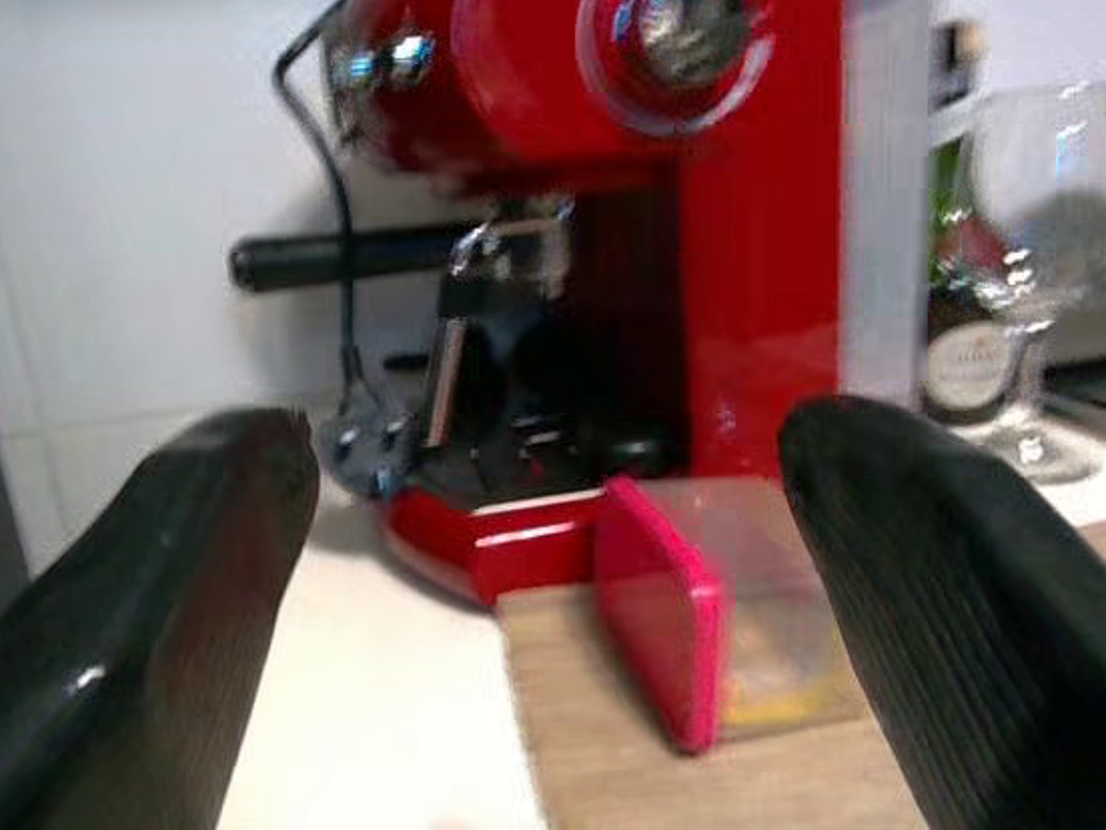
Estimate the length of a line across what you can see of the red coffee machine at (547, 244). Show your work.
Physical size ~ 27.8 cm
Edges: (332, 246), (923, 243)
Size in the image = sqrt((923 - 332)**2 + (246 - 243)**2) = 591 px
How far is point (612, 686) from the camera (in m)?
0.291
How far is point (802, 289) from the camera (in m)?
0.338
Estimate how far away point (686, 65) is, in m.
0.294
